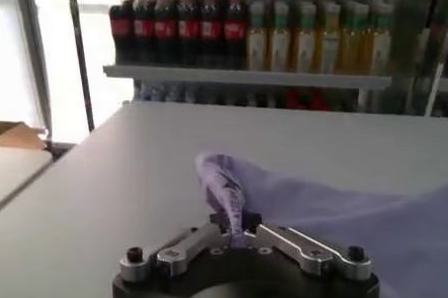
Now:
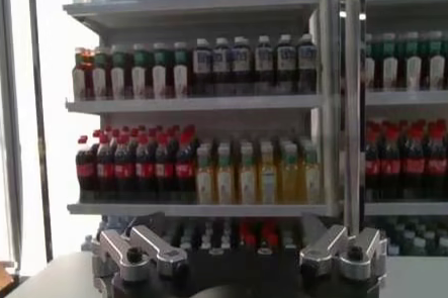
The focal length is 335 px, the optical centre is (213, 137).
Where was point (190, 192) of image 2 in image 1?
[239, 56]
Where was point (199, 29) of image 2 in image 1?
out of view
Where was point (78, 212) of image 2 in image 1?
[115, 75]
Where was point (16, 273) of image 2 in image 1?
[48, 139]
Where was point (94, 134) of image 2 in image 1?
out of view
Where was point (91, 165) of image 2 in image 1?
[127, 21]
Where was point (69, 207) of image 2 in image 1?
[105, 69]
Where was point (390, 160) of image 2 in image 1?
out of view
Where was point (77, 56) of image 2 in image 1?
out of view
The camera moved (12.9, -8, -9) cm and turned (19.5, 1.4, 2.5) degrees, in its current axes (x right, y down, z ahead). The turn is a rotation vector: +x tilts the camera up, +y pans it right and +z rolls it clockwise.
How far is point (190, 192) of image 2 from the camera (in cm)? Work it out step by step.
In image 1: (239, 56)
Lens distortion: small
With the camera's turn undone = (239, 56) rotated by (-19.5, -1.4, -2.5) degrees = (229, 171)
Disparity in x = 229 - 190 = 39 px
Pixels from centre = 229 - 213 = 16 px
Depth = (focal length × move right - pixels from centre × move ahead) / disparity = (335 × 12.9 - 16 × (-9)) / 39 = (4321.5 - (-144)) / 39 = 4465.5 / 39 = 114.5 cm
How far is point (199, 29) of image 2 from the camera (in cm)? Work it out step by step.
In image 1: out of view, so can't triangulate
Depth by eye ≈ 143.4 cm
